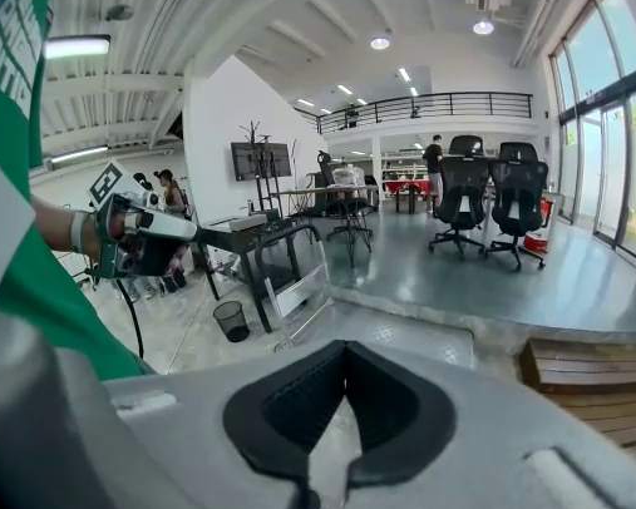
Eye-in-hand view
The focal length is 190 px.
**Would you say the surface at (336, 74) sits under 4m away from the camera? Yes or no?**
no

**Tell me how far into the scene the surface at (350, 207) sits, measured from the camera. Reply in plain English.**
I'd estimate 2.39m.

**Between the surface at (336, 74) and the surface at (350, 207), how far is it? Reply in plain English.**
They're about 6.66m apart.

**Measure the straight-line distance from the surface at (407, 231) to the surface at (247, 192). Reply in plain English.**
Roughly 2.91m.

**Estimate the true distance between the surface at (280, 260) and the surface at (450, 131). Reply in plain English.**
I get 6.32m.

